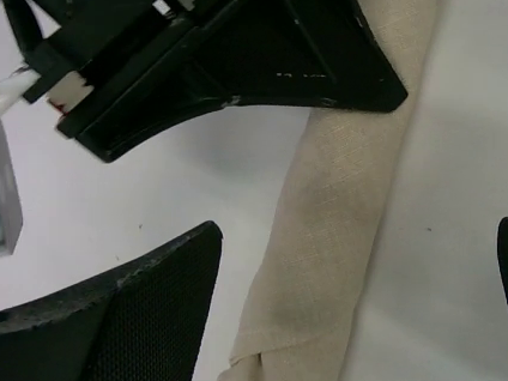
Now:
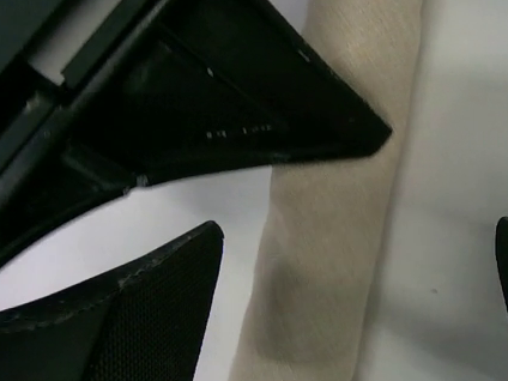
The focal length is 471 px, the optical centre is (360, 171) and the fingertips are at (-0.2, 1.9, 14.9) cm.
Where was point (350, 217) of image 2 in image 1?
[370, 158]
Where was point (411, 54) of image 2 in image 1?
[427, 37]
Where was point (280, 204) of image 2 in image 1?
[315, 141]
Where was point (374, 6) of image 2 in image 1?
out of view
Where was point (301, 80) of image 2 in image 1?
[352, 42]
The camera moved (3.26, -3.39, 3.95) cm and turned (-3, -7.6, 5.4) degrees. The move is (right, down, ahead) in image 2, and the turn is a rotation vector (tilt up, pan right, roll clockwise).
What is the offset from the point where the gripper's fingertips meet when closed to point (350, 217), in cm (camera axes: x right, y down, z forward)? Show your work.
Match in image 1: (370, 158)
Lens distortion: small
With the camera's turn undone = (370, 158) rotated by (3, 7.6, -5.4) degrees = (431, 129)
Parallax in y = 129 - 217 = -88 px
Pixels from centre = 129 - 171 = -42 px
Depth = (focal length · move down - pixels from centre · move ahead) / parallax = (471 · (-3.39) - (-42) · 3.95) / (-88) = (-1596.69 - (-165.9)) / (-88) = -1430.79 / (-88) = 16.3 cm
Right of the camera = (x - centre x) · depth / focal length = (350 - 360) · 16.3 / 471 = -0.3 cm
Down from the camera = (y - centre y) · depth / focal length = (217 - 171) · 16.3 / 471 = 1.6 cm
Offset = (right, down, depth) - fingertips = (-0.3, 1.6, 16.3) - (-0.2, 1.9, 14.9) = (-0.1, -0.3, 1.4) cm
If I closed now, would that point be between the fingertips? maybe
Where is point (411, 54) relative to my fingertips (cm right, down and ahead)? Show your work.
Match in image 1: (427, 37)
Lens distortion: small
With the camera's turn undone = (427, 37) rotated by (3, 7.6, -5.4) degrees = (479, -3)
Parallax in x = 479 - 411 = 68 px
Pixels from centre = 479 - 360 = 119 px
Depth = (focal length · move right - pixels from centre · move ahead) / parallax = (471 · 3.26 - 119 · 3.95) / 68 = (1535.46 - 470.05) / 68 = 1065.41 / 68 = 15.7 cm
Right of the camera = (x - centre x) · depth / focal length = (411 - 360) · 15.7 / 471 = 1.7 cm
Down from the camera = (y - centre y) · depth / focal length = (54 - 171) · 15.7 / 471 = -3.9 cm
Offset = (right, down, depth) - fingertips = (1.7, -3.9, 15.7) - (-0.2, 1.9, 14.9) = (1.9, -5.8, 0.8) cm
If I closed now, would that point be between the fingertips? no
